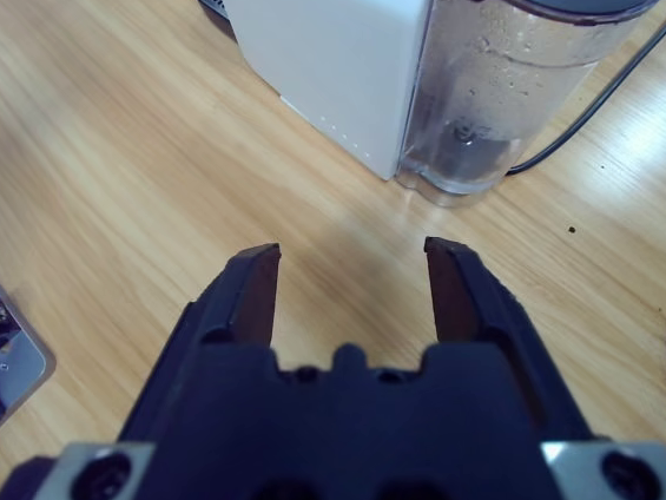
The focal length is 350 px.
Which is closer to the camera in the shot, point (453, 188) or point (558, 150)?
point (453, 188)

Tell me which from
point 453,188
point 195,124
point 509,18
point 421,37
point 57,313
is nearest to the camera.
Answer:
point 509,18

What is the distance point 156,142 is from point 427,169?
230mm

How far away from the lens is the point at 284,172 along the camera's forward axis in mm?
295

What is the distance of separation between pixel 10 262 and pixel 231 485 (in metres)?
0.346

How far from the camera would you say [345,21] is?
0.591 feet

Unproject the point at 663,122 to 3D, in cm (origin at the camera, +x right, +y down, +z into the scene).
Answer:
(28.4, -11.1, 28.7)

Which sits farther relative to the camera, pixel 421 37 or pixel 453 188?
pixel 453 188

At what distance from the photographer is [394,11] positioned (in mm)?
153

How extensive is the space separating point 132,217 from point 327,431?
29.5cm

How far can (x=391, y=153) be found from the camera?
247 mm

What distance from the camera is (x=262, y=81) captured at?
12.73 inches

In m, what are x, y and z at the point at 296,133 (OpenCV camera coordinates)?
(-0.031, -0.099, 0.305)

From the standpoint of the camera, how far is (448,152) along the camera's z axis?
217mm

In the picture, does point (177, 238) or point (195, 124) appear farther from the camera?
point (195, 124)

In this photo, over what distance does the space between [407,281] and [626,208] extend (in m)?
0.186

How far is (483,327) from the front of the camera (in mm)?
75

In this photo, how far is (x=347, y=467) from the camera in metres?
0.043

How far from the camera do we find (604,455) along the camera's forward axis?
0.151 ft

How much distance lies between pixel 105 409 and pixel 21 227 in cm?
16.9

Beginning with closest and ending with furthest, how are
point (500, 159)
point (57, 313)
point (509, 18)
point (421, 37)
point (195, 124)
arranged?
point (509, 18) → point (421, 37) → point (500, 159) → point (57, 313) → point (195, 124)

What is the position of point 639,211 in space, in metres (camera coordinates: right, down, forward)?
(0.243, -0.031, 0.266)

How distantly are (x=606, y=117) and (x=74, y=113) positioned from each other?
0.467 metres
